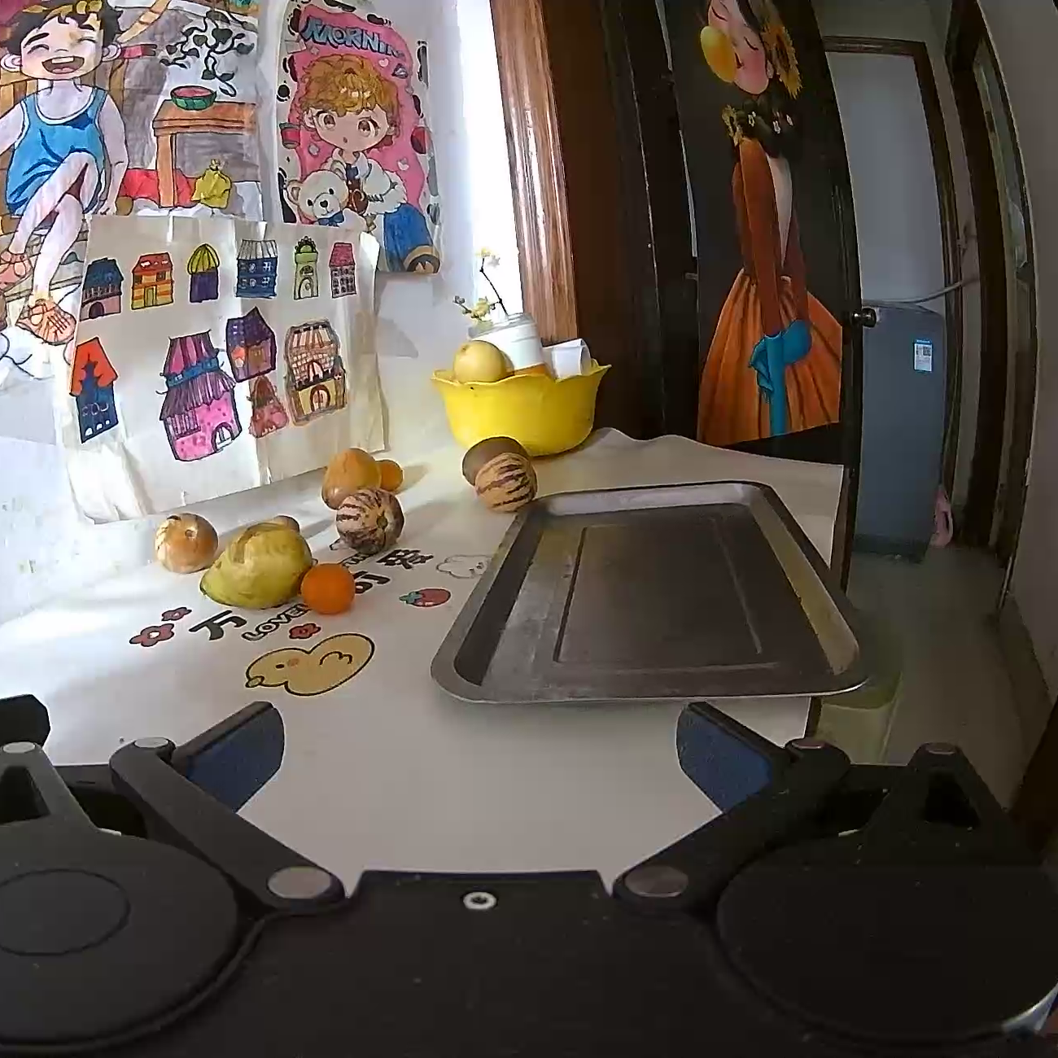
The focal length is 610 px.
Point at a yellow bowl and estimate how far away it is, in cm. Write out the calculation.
Location: (547, 413)
Opposite edges: (446, 415), (594, 409)
Size in the image = sqrt((594 - 446)^2 + (415 - 409)^2) = 148 px
Physical size ≈ 16.5 cm
Depth = focal length * physical size / size in the image = 610 * 16.5 / 148 = 68.0 cm
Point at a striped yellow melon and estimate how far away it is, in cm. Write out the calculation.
Location: (506, 483)
Opposite edges: (477, 495), (534, 472)
Size in the image = sqrt((534 - 477)^2 + (495 - 472)^2) = 61 px
Physical size ≈ 5.0 cm
Depth = focal length * physical size / size in the image = 610 * 5.0 / 61 = 50.0 cm
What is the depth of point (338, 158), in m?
0.54
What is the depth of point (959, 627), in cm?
129.7
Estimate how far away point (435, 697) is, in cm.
27.0
